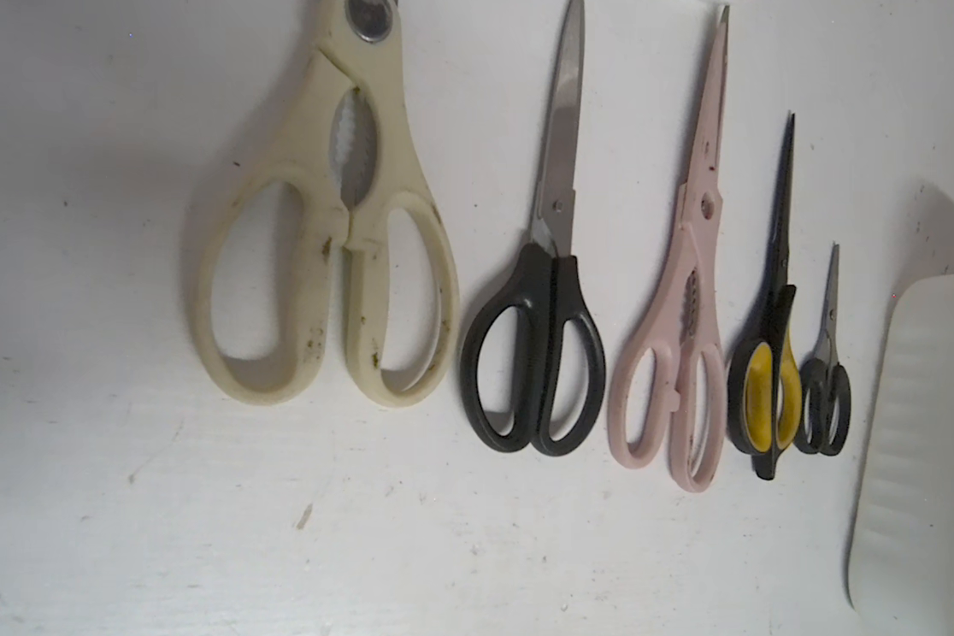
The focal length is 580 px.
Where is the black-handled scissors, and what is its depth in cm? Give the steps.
Position in the image: (823, 431)
Endpoints: (820, 453), (837, 246)
Size in the image = √((837 - 820)² + (453 - 246)²) = 208 px
Physical size ≈ 11.6 cm
Depth = focal length × physical size / size in the image = 580 × 11.6 / 208 = 32.3 cm
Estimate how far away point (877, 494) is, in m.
0.370
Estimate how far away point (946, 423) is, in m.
0.340
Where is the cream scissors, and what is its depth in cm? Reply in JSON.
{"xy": [356, 61], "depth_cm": 17.0}
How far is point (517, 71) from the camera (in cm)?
21.5
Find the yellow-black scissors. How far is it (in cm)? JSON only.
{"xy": [766, 391], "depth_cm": 29.6}
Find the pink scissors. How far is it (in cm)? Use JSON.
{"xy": [675, 331], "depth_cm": 26.0}
